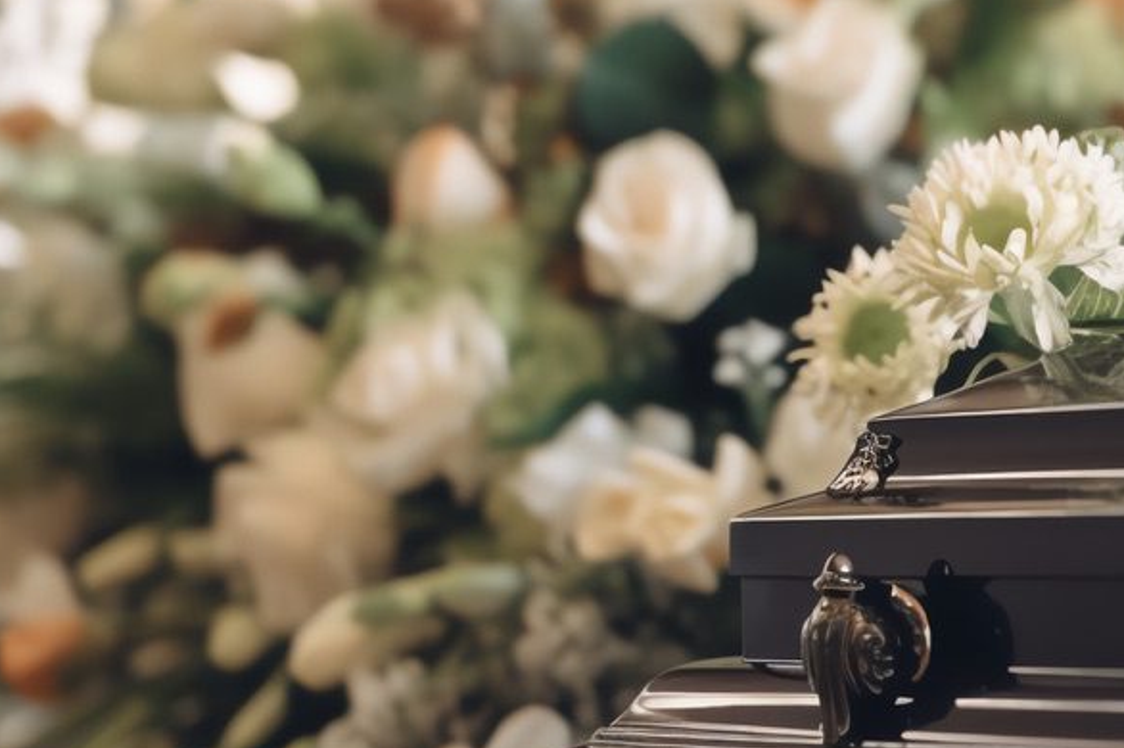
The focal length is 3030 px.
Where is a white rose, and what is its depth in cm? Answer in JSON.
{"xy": [672, 513], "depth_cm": 126.3}
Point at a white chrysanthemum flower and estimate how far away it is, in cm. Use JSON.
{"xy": [1021, 231], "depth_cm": 100.0}
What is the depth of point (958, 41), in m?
1.659
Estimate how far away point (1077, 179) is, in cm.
101.0
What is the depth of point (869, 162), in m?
1.468
